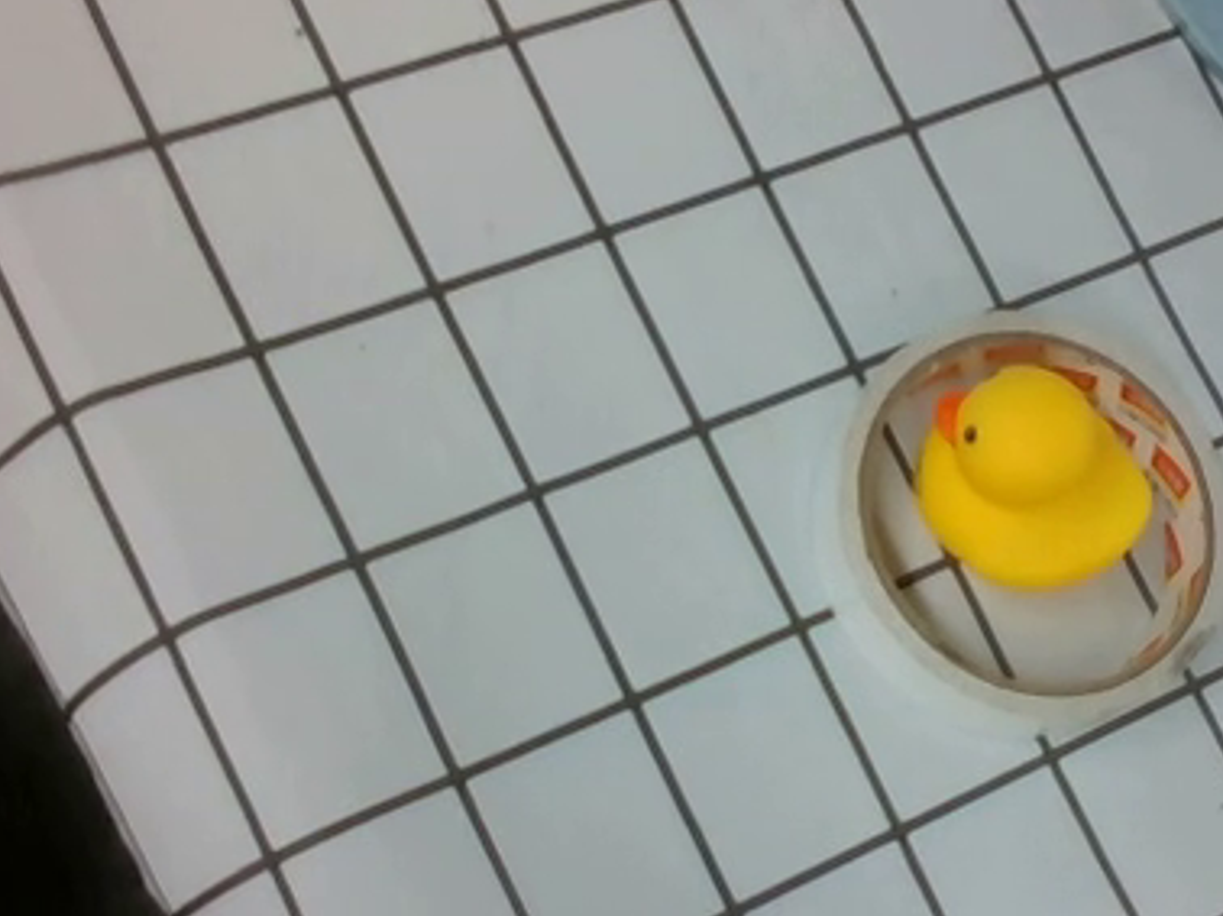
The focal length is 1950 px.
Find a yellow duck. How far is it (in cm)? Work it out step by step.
Location: (1036, 496)
Edges: (960, 394), (1090, 575)
Size in the image = sqrt((1090 - 960)^2 + (575 - 394)^2) = 223 px
True size: about 4.9 cm
Depth = focal length * true size / size in the image = 1950 * 4.9 / 223 = 42.8 cm
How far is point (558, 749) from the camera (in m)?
0.397
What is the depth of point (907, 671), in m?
0.418
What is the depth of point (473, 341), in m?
0.413
